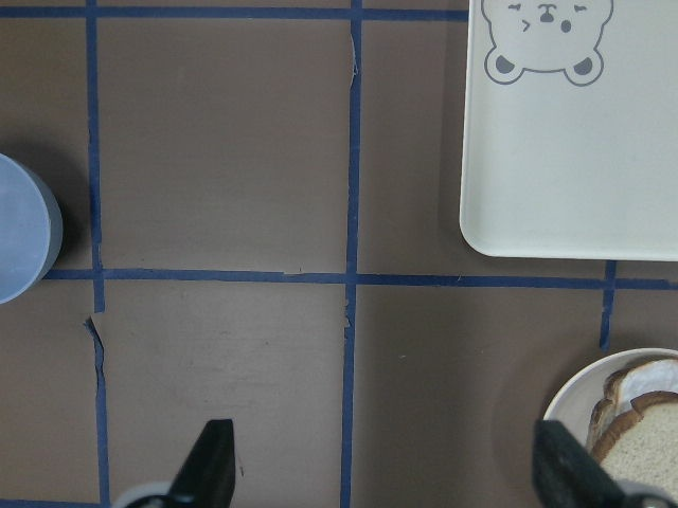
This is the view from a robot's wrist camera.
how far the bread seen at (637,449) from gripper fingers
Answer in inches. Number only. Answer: 15.3
